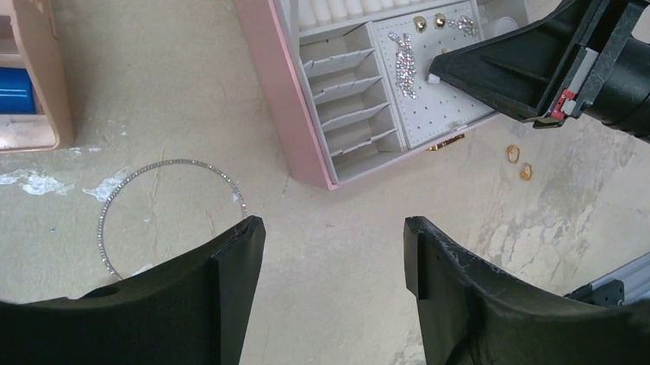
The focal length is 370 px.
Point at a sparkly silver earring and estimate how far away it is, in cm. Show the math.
Position in the image: (404, 54)
Edges: (399, 36), (409, 96)
Size in pixels = √((409 - 399)² + (96 - 36)²) = 61 px
Actual size ≈ 4.4 cm
Distance from the camera = focal length · actual size / size in pixels = 370 · 4.4 / 61 = 26.7 cm
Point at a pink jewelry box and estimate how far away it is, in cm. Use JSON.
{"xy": [348, 123], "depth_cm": 26.8}
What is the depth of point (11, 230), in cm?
23.4
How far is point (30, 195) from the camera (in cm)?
23.7
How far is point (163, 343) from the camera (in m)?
0.069
